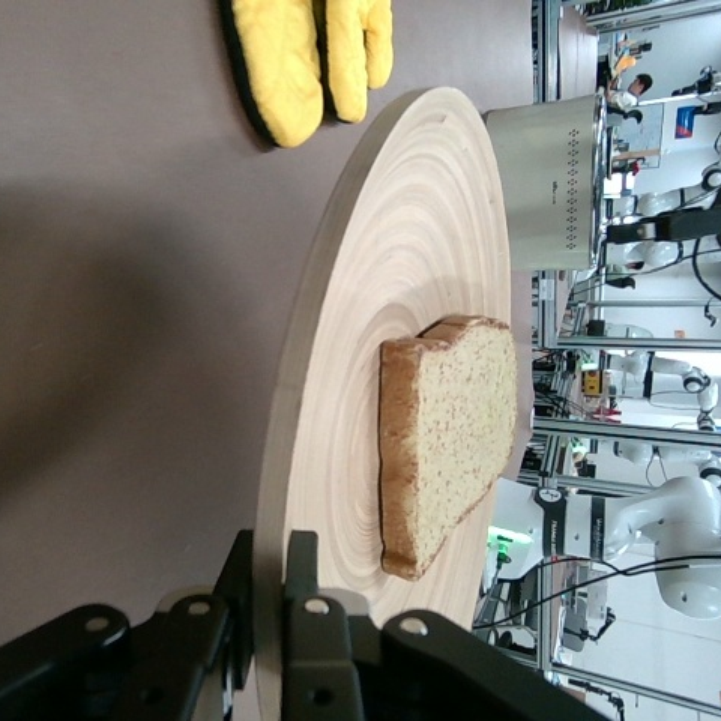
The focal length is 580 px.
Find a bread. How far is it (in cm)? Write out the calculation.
Location: (448, 443)
Edges: (446, 317), (446, 539)
Size in the image = 539 - 317 = 222 px
True size ≈ 11.3 cm
Depth = focal length × true size / size in the image = 580 × 11.3 / 222 = 29.5 cm
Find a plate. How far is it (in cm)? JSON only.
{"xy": [388, 316], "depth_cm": 25.0}
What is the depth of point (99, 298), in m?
0.27
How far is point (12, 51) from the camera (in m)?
0.22
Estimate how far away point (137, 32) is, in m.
0.28
